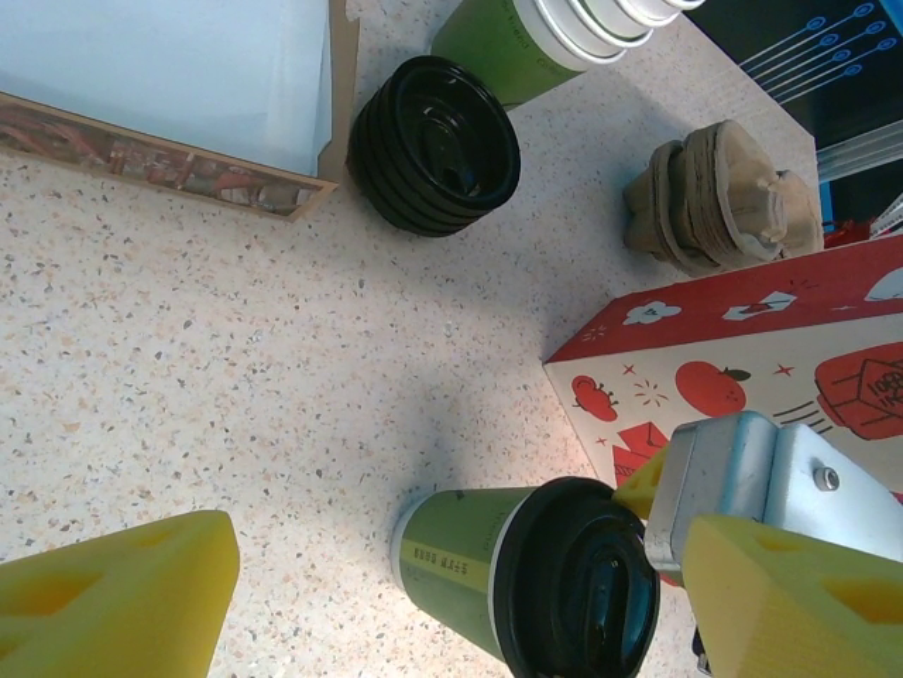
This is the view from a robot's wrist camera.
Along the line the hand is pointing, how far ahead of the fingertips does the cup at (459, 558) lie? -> That'd be 10.1 centimetres.
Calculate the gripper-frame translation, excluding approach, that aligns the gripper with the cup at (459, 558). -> Move 0.0 centimetres right and 12.0 centimetres down.
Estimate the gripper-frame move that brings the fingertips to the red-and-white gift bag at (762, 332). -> It's 15.4 centimetres right, 5.1 centimetres down and 18.5 centimetres forward.
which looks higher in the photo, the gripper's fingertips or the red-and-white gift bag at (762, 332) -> In the photo, the red-and-white gift bag at (762, 332) appears higher than the gripper's fingertips.
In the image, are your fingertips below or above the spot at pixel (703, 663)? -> The fingertips appear above the spot at pixel (703, 663) in the image.
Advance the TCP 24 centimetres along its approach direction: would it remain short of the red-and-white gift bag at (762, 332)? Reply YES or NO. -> NO.
